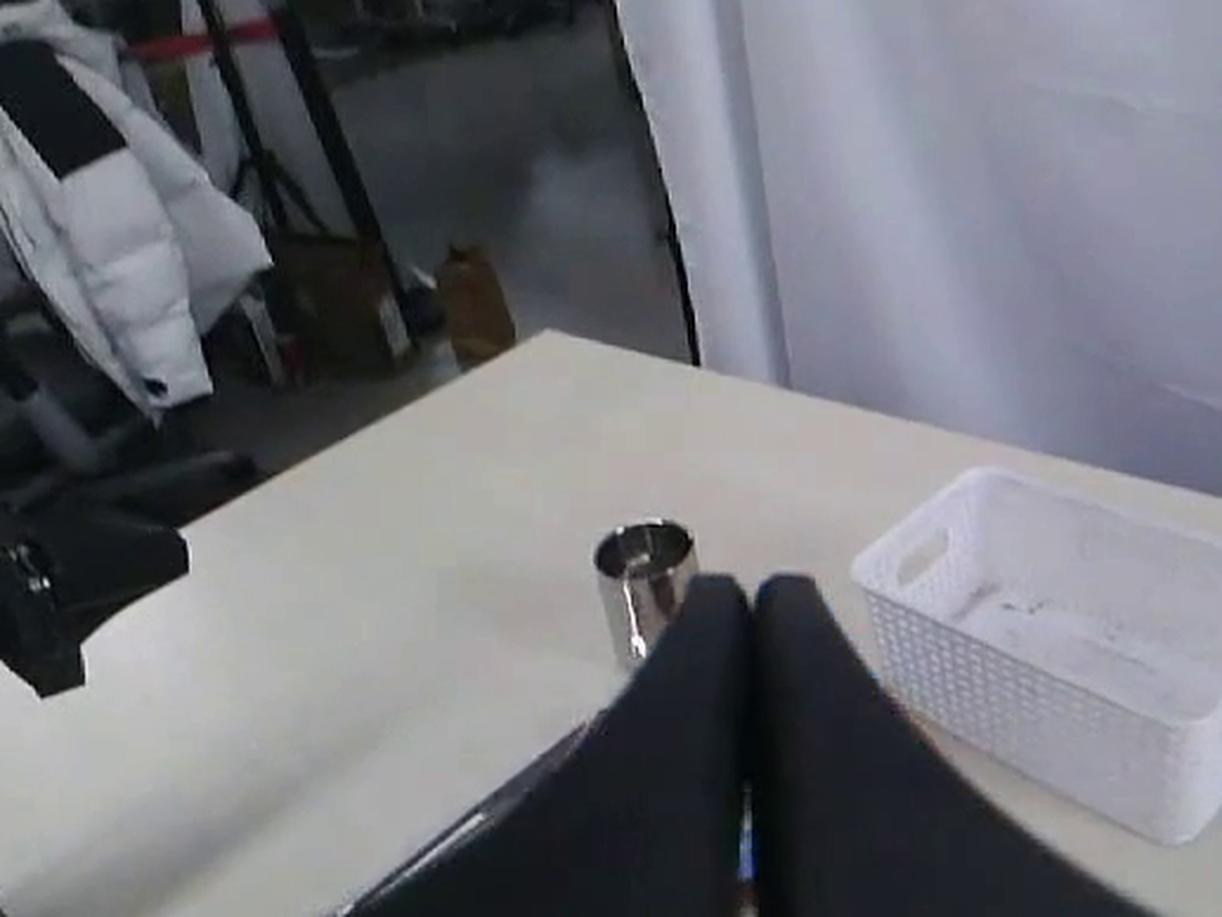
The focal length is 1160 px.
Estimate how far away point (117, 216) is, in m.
2.27
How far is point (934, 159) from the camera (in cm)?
123.5
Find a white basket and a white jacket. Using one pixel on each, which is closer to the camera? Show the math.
White basket: at (1102, 648), depth ≈ 72.5 cm
White jacket: at (135, 246), depth ≈ 230.5 cm
Comparison: 72.5 < 230.5
Closer: white basket
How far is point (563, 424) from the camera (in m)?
1.11
